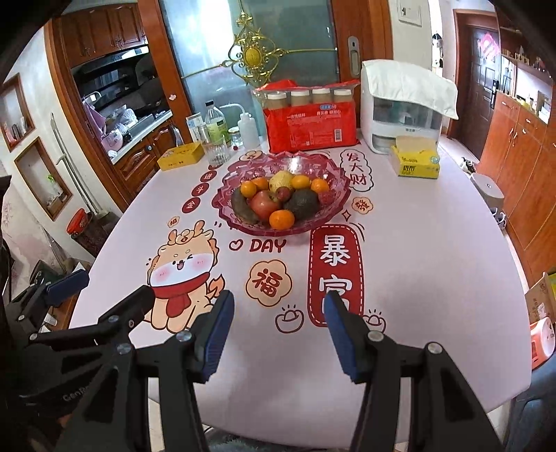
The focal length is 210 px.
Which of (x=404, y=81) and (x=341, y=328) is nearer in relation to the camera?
(x=341, y=328)

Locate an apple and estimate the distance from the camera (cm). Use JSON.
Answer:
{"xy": [266, 205], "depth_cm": 40.7}

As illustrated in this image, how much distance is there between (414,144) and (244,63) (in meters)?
0.628

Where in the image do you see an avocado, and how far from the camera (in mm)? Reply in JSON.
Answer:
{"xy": [301, 203], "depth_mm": 402}

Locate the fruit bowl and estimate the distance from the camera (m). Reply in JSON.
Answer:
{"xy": [285, 195], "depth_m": 0.411}

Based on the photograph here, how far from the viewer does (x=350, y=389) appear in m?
0.231

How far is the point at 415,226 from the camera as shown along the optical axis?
38.8 cm

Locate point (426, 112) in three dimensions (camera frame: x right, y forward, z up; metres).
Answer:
(0.433, 0.428, 0.372)

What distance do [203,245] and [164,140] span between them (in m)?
1.738

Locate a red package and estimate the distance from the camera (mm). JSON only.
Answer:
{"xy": [311, 129], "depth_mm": 574}

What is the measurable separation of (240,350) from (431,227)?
0.448m

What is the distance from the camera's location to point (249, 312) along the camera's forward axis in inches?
13.13

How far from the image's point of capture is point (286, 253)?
1.306ft

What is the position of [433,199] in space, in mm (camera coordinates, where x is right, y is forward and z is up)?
(392, 428, 100)

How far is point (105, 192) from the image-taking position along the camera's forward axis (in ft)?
3.624

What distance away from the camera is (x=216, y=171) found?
0.637 metres

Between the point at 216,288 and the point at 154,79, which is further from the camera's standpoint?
the point at 154,79

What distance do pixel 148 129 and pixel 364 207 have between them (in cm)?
182.6

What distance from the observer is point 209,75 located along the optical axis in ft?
1.982

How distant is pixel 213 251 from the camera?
0.427 m

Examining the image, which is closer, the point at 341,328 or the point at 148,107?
the point at 341,328
